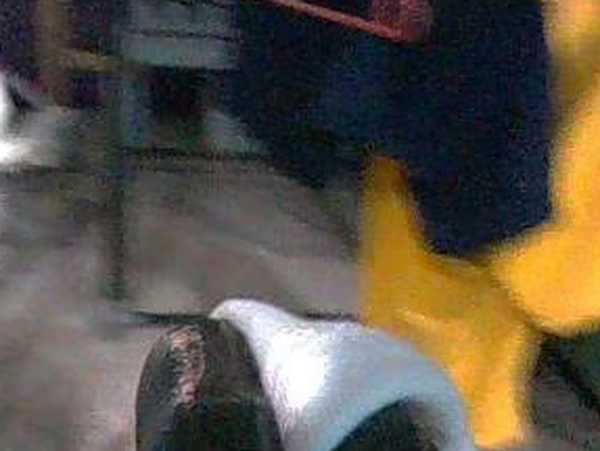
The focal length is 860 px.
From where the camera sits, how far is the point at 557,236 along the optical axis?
2.761 feet

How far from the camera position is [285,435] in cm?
6.9

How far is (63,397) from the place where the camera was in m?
1.122

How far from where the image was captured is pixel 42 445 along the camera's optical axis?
1.035m

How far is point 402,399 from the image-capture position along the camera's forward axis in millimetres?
74

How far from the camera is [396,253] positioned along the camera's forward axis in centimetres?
101.1

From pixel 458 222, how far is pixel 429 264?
0.367ft

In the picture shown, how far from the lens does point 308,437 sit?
68 millimetres

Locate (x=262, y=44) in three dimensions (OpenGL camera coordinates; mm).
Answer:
(-42, 191, -934)

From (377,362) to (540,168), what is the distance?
0.770m

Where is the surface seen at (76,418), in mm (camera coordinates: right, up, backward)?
(-297, -257, -1091)

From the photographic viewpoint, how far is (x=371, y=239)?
1.046 meters

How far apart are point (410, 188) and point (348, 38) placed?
6.54 inches

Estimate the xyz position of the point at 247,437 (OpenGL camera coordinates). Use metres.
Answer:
(-0.004, -0.017, -0.067)

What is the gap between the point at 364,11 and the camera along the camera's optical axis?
0.857 meters
